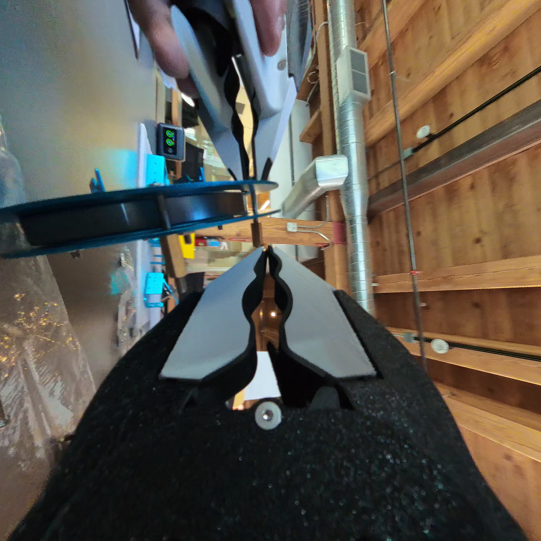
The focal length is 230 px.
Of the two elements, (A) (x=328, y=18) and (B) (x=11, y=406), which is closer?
(B) (x=11, y=406)

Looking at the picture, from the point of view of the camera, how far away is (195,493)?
4.1cm

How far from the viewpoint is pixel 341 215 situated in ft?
11.076

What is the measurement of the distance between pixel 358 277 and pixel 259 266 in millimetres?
2940

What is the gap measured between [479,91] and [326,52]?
267.3 centimetres

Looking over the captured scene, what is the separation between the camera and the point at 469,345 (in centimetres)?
201.2

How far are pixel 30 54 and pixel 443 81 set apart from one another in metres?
3.616

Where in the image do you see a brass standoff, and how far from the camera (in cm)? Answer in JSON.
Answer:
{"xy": [257, 234], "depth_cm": 14.4}

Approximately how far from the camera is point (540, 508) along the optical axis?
72.30 inches

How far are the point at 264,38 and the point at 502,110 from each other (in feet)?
10.386

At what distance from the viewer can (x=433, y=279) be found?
7.583 feet

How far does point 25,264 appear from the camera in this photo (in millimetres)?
105

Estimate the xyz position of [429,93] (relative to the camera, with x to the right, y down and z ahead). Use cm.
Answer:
(181.3, -201.9, 258.8)

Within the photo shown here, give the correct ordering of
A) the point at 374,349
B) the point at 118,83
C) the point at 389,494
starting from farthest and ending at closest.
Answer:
the point at 118,83 → the point at 374,349 → the point at 389,494

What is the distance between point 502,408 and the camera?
76.29 inches

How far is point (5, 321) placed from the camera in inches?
3.65

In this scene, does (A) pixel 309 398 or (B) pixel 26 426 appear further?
(B) pixel 26 426

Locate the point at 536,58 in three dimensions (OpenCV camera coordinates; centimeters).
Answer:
(217.2, -172.6, 185.0)
